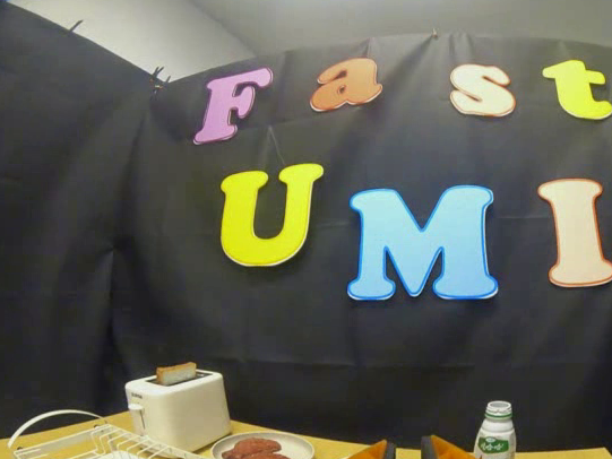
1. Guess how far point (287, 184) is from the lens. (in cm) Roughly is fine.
About 98 centimetres.
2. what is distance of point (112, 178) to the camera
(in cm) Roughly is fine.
I'd say 113 centimetres.
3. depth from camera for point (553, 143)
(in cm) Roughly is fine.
I'd estimate 75 centimetres.
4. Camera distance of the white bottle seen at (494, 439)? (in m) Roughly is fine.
Its depth is about 0.35 metres.
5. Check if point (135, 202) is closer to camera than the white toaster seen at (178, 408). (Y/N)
N
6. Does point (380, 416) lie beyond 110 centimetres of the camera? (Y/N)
N
